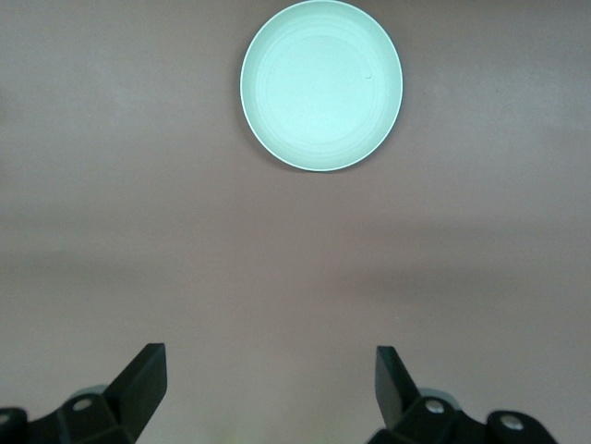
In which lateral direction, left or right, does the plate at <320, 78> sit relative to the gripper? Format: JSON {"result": "right"}
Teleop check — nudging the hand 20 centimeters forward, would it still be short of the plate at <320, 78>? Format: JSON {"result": true}
